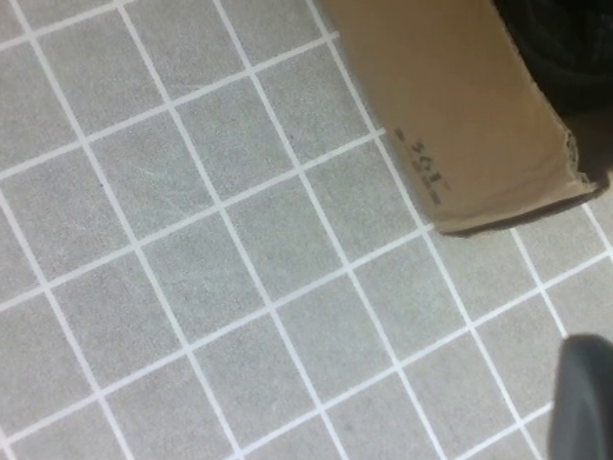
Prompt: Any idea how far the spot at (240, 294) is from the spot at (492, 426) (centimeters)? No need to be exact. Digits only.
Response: 12

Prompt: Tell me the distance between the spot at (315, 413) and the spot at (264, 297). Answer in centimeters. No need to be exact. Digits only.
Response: 5

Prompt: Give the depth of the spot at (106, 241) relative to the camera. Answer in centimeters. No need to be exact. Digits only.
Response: 34

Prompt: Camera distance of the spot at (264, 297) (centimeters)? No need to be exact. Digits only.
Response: 35

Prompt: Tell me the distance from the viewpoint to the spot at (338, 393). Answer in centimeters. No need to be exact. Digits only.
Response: 35

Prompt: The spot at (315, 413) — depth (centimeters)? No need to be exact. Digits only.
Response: 35

